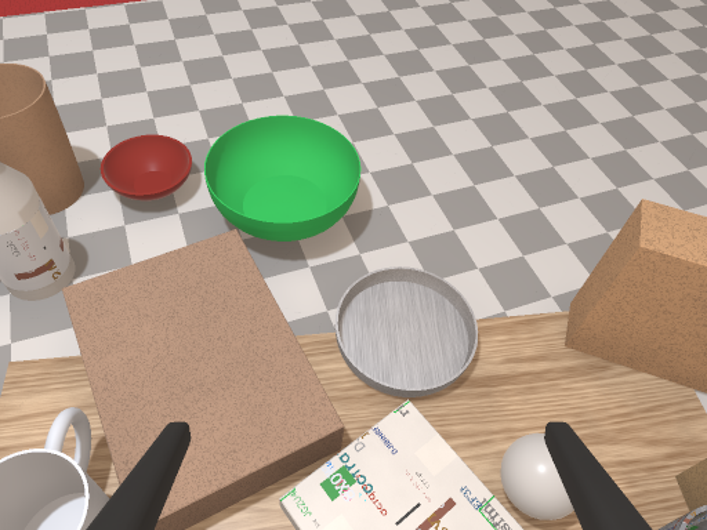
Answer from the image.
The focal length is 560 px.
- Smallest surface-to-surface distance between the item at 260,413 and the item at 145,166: 8.9 cm
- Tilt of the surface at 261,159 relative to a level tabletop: 47°
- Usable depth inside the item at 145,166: 2.7 cm
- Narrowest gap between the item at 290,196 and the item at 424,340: 5.6 cm
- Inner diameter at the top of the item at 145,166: 8.1 cm
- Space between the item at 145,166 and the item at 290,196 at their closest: 2.8 cm
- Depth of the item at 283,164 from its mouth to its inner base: 5.3 cm
